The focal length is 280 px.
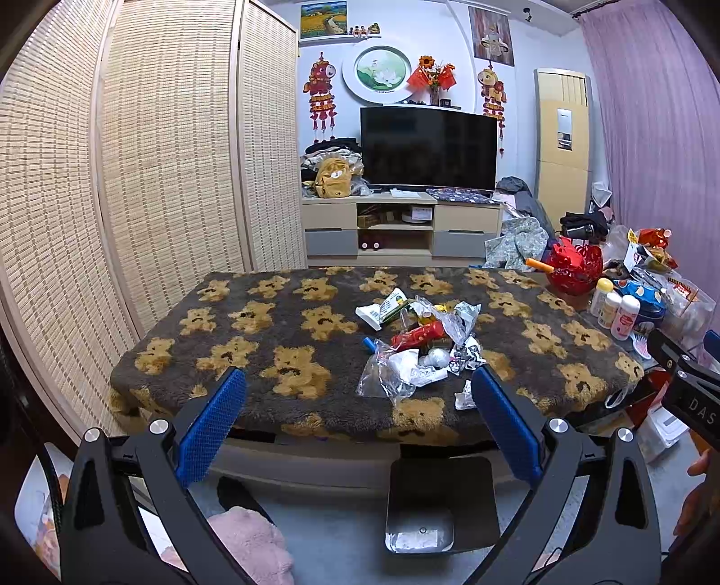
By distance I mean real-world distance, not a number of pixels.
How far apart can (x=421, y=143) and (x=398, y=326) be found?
1787 mm

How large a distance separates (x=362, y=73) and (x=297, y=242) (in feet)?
5.25

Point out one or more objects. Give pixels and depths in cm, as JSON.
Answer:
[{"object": "bin", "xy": [443, 504], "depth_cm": 35.2}]

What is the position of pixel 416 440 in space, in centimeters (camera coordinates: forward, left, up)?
(37.5, -8.5, -23.2)

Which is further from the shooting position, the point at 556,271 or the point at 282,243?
the point at 282,243

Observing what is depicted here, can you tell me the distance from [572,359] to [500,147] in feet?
7.12

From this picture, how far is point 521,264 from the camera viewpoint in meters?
1.60

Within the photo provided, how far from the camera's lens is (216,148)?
2.374 feet

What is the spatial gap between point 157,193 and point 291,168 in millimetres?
683

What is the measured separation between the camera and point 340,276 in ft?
2.58

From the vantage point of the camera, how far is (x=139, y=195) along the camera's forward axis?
573mm

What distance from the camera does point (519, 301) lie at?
63.1cm

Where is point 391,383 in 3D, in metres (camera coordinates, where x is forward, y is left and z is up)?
(0.389, -0.045, -0.137)

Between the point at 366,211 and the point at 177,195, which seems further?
the point at 366,211

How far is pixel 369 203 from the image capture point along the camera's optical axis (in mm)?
1819

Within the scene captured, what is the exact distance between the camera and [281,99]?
38.27 inches

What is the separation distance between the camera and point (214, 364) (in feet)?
1.47
